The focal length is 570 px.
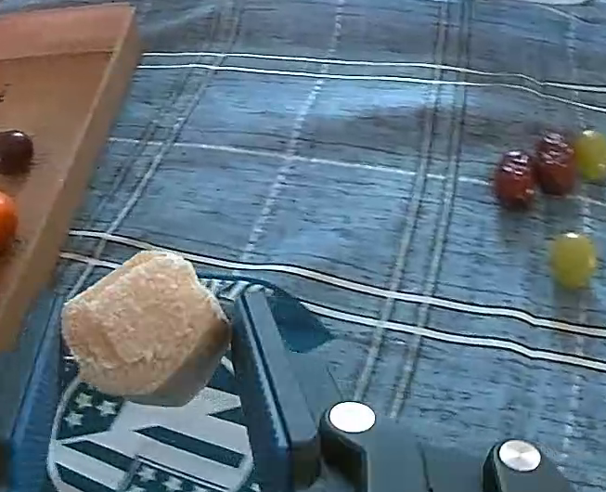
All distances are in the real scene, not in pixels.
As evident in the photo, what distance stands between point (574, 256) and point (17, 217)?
262 millimetres

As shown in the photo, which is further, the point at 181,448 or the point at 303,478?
the point at 181,448

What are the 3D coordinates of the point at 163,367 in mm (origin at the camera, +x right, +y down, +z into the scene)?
(-25, 23, 105)

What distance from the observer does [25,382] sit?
0.08 metres

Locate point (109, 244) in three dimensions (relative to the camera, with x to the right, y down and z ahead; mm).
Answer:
(-94, 0, 269)

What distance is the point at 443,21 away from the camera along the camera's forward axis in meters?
0.34

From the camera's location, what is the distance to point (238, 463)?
7.97 inches

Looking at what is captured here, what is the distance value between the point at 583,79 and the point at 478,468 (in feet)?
0.95

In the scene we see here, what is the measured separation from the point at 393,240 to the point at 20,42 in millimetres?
309

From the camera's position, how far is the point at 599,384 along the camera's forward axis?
20.3 centimetres

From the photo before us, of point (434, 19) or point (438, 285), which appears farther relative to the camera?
point (434, 19)

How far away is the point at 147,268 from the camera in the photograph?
0.363 ft

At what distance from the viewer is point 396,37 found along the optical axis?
1.126ft

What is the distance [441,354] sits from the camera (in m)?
0.22

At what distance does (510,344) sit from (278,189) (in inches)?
5.30

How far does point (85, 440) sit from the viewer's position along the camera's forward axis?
0.21 m

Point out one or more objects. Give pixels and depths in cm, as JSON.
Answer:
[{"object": "tabletop", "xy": [431, 110], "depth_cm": 29.6}, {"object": "beige block", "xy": [144, 323], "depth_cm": 10.6}]

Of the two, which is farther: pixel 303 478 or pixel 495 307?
pixel 495 307
